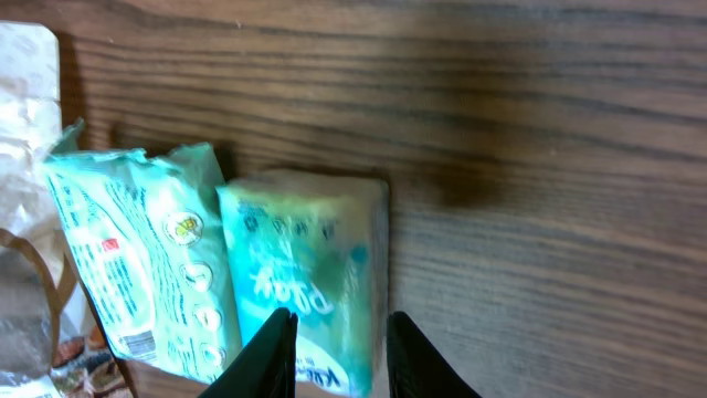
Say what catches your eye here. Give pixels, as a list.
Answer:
- small pack (297, 260)

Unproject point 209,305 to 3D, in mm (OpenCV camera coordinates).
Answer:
(-51, 39, 129)

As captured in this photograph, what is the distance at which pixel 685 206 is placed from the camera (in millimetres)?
99

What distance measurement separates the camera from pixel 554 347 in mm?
124

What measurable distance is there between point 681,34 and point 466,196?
0.215ft

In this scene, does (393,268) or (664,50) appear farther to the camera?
(393,268)

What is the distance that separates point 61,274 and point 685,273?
0.254 meters

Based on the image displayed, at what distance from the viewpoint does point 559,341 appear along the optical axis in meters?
0.123

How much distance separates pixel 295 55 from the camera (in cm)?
11.8

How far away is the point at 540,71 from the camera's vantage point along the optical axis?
9.9 centimetres

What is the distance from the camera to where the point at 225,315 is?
133mm

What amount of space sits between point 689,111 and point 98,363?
274mm

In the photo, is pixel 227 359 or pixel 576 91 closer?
pixel 576 91

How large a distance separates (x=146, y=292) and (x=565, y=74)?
16.7cm

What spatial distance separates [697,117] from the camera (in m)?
0.092

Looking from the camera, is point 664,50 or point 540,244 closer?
point 664,50

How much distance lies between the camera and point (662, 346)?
0.370 feet

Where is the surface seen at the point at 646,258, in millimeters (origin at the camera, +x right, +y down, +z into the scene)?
(89, 18, 106)
